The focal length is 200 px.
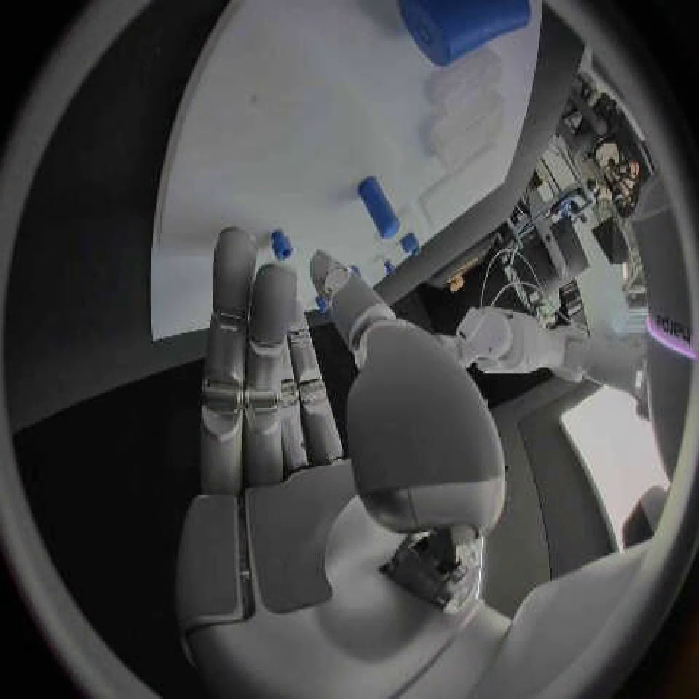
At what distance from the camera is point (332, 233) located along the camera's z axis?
0.18 metres

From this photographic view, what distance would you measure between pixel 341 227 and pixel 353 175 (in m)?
0.05

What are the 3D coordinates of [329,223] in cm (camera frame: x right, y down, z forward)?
(-1.3, -9.1, 16.3)

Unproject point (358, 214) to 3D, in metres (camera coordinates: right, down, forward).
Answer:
(0.014, -0.104, 0.173)

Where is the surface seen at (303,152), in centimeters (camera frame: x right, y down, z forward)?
(-2.4, -9.2, 9.0)

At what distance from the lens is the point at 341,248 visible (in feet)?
0.69

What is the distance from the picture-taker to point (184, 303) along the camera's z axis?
13.2 centimetres

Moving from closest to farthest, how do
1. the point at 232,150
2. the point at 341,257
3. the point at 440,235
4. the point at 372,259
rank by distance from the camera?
the point at 232,150
the point at 341,257
the point at 372,259
the point at 440,235

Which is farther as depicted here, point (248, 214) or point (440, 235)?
point (440, 235)

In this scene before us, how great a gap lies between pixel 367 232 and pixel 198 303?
18.7 cm

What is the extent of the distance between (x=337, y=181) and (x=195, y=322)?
168 millimetres

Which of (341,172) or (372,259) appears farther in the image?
(372,259)

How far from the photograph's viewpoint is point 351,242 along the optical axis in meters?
0.21

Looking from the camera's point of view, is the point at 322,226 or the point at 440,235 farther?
the point at 440,235

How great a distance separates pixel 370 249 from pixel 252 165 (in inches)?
7.74

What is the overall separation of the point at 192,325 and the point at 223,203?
121 millimetres

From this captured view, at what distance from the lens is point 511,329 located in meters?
0.30

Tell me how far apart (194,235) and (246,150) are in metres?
0.05

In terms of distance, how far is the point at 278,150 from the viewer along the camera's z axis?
8.2 centimetres

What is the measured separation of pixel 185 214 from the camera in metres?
0.08

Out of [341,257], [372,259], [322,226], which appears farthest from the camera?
[372,259]

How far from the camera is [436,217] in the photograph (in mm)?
254

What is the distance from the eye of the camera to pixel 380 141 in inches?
4.23
